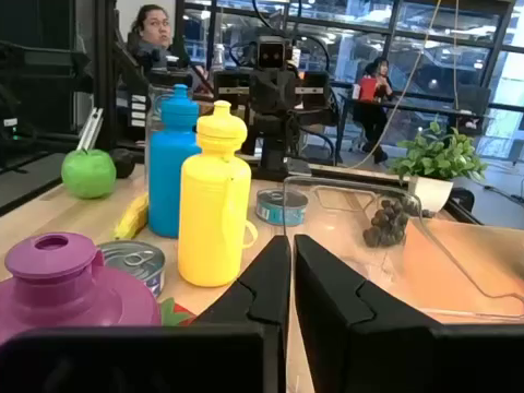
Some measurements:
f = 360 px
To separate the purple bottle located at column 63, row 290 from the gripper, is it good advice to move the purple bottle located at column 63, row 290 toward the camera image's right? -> No
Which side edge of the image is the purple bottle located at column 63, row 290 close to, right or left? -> Left
